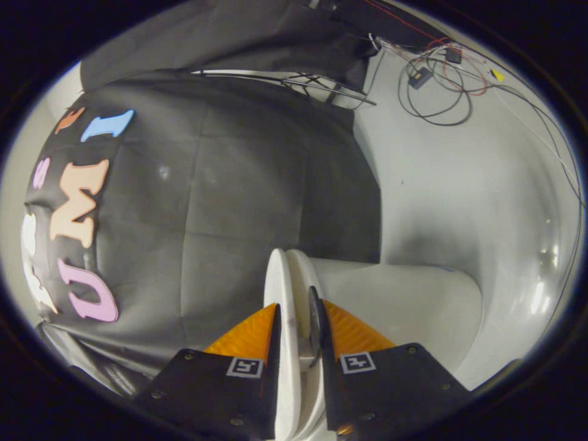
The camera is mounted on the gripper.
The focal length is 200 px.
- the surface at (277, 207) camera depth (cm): 61.6
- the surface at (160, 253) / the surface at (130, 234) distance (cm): 13.8
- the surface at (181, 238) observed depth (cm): 55.0
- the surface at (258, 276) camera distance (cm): 59.5
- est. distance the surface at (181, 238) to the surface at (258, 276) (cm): 27.7
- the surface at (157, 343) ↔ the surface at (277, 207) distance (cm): 75.6
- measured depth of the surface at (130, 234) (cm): 50.4
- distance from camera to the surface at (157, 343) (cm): 48.0
